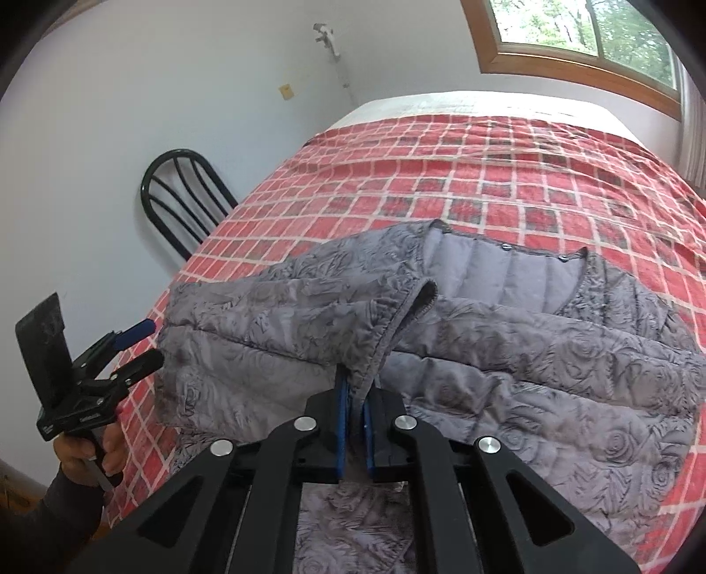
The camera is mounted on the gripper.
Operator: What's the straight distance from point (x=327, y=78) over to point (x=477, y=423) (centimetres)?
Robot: 190.5 cm
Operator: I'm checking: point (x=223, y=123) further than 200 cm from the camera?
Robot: no
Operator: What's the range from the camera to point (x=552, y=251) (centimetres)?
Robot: 21.4 cm
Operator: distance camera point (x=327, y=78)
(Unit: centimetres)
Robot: 129.4 cm
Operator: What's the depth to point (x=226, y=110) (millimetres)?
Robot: 934 mm
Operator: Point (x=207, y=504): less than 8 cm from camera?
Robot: yes
